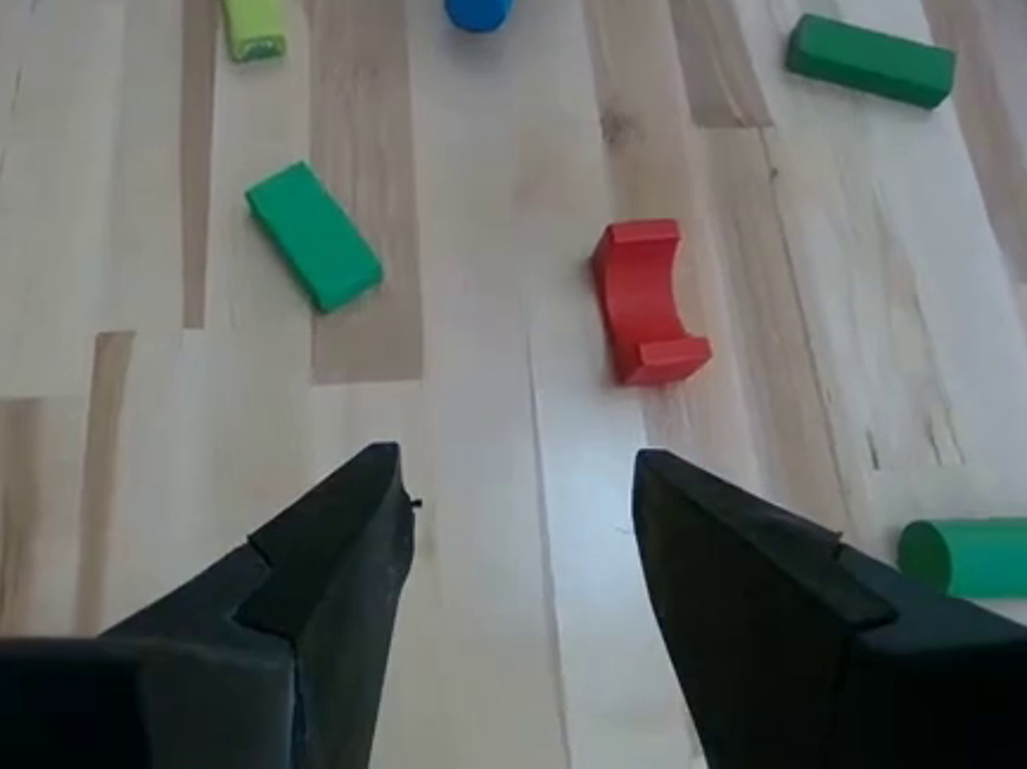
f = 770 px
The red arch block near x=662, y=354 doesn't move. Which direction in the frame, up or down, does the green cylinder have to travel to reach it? Up
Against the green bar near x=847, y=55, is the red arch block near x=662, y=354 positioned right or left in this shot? Left
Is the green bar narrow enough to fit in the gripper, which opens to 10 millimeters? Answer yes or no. No
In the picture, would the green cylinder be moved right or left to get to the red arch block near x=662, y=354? Left
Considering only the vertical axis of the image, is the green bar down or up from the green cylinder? Up
